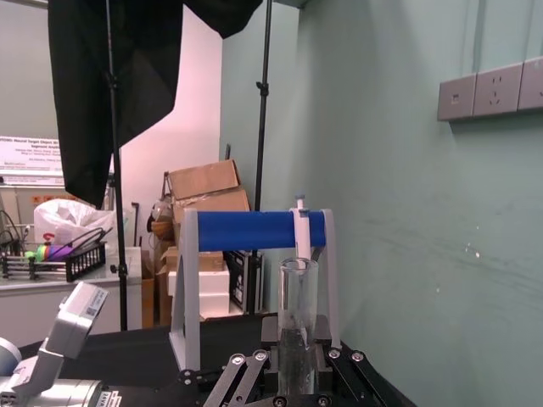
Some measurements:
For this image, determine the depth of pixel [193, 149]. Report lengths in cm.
263.9 centimeters
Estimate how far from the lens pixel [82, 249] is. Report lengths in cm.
111.2 centimeters
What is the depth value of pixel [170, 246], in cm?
204.6 centimeters
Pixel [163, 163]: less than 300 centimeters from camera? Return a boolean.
true
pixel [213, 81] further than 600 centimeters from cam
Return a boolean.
false
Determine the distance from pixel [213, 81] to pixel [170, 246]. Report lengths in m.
1.376 meters
